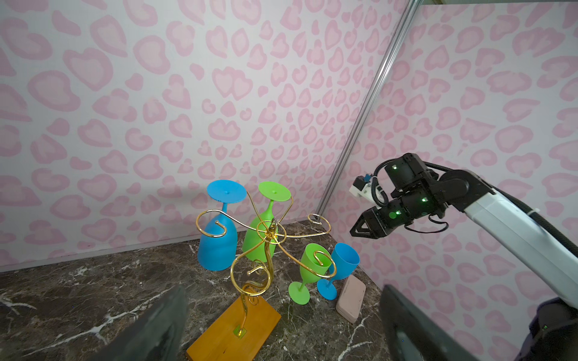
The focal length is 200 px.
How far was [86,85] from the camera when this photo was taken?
0.422 m

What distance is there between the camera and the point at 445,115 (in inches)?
27.46

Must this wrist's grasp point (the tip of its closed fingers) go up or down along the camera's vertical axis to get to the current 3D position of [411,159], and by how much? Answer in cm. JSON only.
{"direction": "up", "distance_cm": 9.3}

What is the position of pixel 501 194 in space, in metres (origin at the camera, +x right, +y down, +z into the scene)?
(0.383, 0.023, 0.350)

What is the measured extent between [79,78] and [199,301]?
55.2 centimetres

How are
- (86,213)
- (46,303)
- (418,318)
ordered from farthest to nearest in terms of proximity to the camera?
(86,213) > (46,303) > (418,318)

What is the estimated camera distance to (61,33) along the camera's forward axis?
37.4 cm

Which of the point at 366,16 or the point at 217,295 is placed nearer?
the point at 217,295

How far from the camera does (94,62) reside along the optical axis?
41.3 cm

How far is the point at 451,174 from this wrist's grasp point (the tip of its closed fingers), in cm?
43.2

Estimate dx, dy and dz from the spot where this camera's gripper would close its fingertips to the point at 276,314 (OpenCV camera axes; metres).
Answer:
(-0.012, 0.297, 0.467)

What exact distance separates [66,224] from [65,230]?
18 millimetres

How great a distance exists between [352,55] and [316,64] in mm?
164

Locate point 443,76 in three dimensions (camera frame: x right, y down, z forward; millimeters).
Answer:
(563, -336, 699)

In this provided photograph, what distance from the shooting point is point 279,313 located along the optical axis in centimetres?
58.7

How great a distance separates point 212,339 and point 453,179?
1.949 ft

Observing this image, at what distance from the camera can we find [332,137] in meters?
0.899

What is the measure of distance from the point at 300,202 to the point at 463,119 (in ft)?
2.213

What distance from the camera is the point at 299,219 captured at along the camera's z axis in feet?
3.384

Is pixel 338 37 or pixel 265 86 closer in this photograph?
pixel 265 86

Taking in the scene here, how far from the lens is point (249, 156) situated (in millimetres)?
724

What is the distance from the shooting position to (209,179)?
2.226ft

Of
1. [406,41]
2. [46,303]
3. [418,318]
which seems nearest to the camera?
[418,318]

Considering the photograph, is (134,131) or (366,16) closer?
(134,131)

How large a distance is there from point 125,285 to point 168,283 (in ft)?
0.325

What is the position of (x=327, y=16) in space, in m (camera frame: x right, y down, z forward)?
(0.147, -0.480, 0.632)

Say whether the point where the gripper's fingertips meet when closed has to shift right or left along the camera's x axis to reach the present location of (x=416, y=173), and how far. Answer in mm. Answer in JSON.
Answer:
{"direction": "right", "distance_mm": 290}
